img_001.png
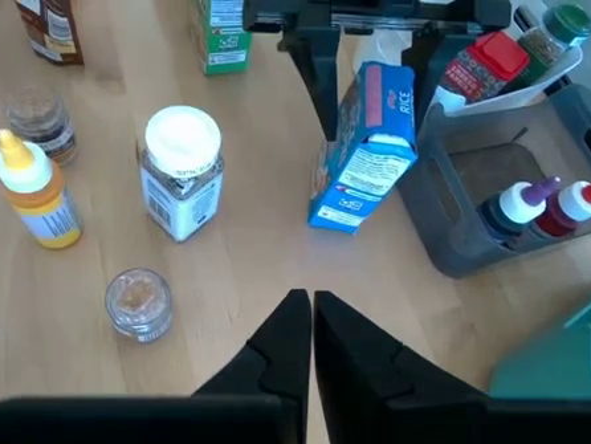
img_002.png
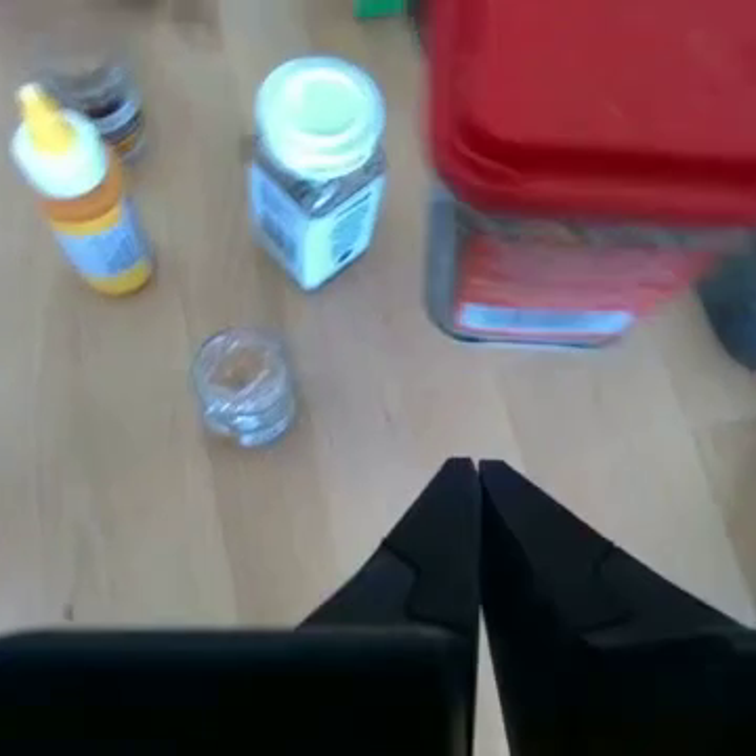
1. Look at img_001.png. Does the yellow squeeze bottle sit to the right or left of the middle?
left
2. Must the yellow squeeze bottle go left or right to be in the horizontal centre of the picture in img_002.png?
right
